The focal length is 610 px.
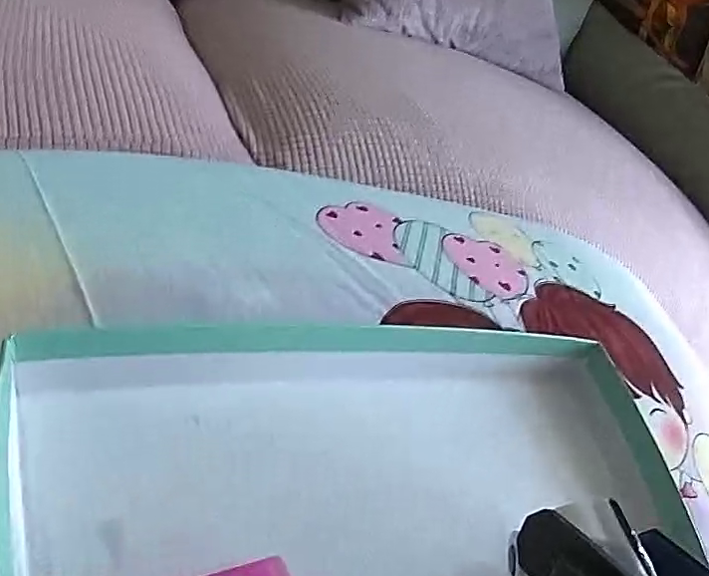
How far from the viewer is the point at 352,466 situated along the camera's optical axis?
22.7cm

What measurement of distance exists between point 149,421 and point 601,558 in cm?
15.6

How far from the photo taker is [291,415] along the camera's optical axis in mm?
233

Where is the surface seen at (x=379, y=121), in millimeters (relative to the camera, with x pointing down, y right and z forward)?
(-146, 28, 525)

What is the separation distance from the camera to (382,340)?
0.255 meters

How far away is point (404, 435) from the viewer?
0.251 meters

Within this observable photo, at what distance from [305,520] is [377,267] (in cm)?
16.5

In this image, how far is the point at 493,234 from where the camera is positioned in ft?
1.413

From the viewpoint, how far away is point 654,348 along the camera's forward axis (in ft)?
1.355

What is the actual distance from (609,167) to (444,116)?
0.935 feet

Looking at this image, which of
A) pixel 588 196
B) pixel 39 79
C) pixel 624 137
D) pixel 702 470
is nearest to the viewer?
pixel 702 470

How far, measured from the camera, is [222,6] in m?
0.748

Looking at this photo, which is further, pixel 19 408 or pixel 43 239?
pixel 43 239

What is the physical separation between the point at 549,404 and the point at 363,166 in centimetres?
24.6

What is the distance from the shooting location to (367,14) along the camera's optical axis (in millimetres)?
758

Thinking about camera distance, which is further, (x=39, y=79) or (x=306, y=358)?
(x=39, y=79)

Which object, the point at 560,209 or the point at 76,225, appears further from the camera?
the point at 560,209

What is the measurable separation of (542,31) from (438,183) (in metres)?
0.587

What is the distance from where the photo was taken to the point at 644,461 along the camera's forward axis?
0.287 m

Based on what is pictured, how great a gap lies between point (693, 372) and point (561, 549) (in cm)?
34.4

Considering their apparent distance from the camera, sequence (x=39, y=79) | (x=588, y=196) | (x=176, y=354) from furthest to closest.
1. (x=588, y=196)
2. (x=39, y=79)
3. (x=176, y=354)

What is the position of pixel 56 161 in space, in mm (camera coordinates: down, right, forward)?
(-78, -159, 311)

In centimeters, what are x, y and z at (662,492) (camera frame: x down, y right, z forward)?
(8.9, 16.4, 27.5)
